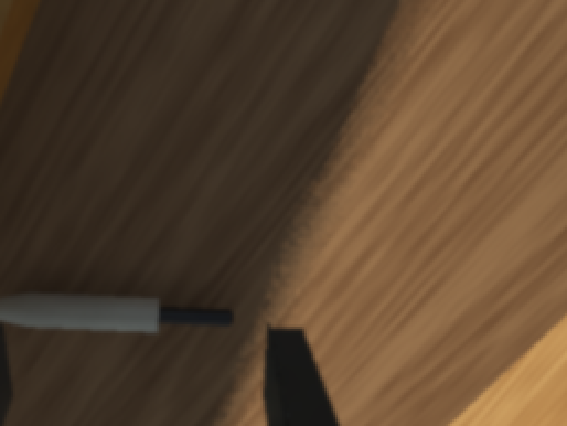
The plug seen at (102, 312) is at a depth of 151mm.
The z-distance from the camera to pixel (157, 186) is 144mm.
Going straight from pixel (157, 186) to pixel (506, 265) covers 86mm.
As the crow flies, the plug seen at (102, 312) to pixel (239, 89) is 61mm.
